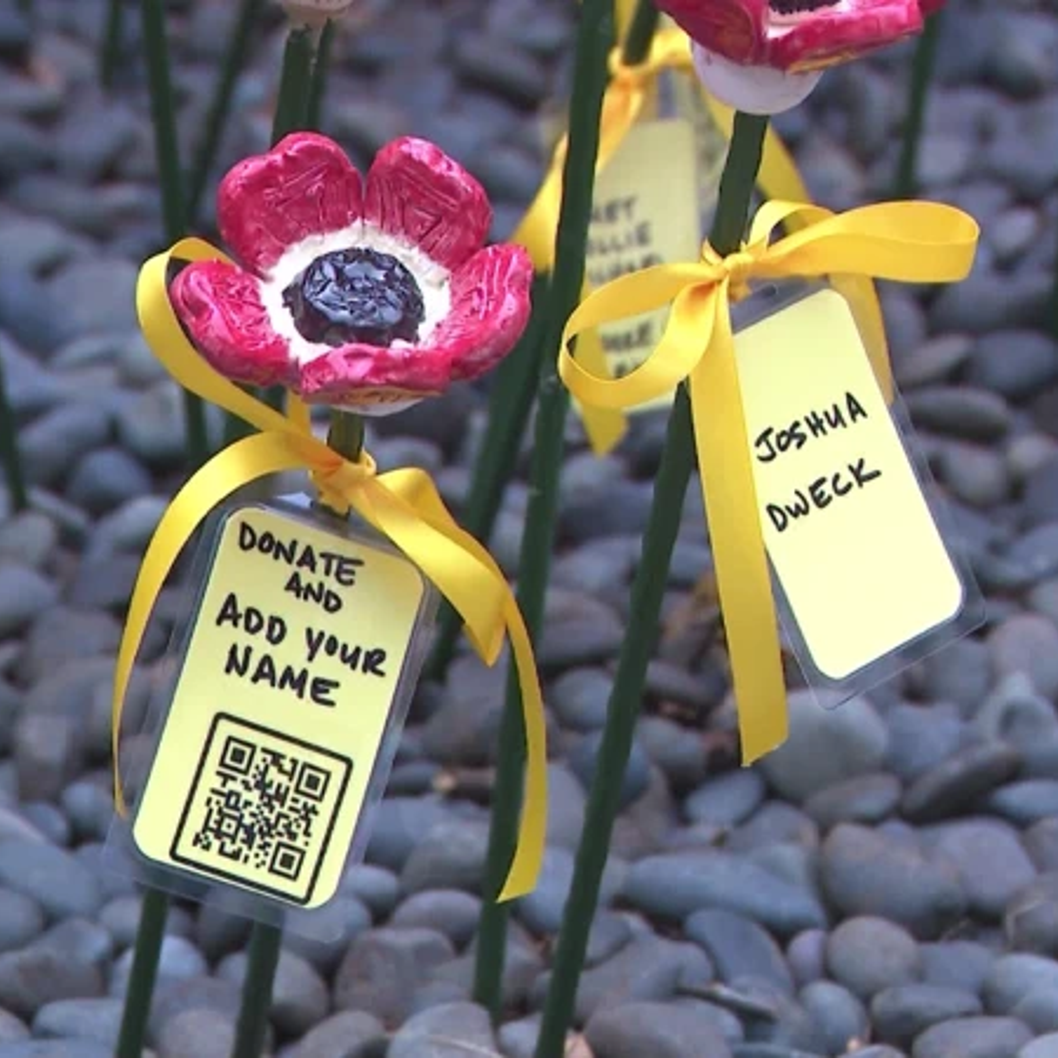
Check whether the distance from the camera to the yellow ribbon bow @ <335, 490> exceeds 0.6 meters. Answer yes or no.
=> yes
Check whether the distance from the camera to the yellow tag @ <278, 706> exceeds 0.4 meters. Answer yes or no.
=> yes
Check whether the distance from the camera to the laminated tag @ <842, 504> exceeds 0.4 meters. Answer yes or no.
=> yes
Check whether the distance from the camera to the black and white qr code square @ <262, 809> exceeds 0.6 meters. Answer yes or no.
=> yes
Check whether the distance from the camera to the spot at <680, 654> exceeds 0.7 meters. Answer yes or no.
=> yes
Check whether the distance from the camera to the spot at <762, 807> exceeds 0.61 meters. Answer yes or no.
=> yes
